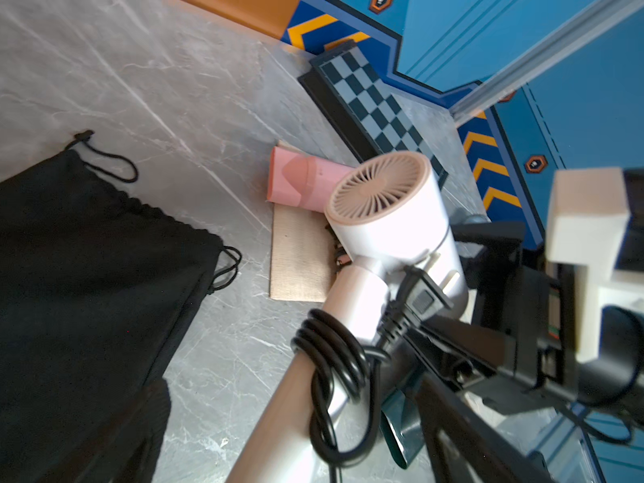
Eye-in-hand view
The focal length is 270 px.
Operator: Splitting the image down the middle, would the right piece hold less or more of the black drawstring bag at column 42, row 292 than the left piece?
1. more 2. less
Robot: 2
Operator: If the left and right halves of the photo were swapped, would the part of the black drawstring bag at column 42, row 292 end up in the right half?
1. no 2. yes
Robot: 2
